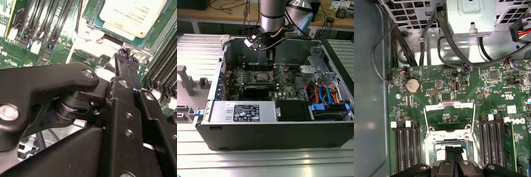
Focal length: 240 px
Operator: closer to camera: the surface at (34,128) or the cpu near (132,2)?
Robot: surface at (34,128)
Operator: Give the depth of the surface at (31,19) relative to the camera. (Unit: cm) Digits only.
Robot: 19.5
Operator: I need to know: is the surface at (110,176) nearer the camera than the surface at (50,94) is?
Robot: Yes
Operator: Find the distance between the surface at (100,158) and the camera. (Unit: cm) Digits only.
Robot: 7.5
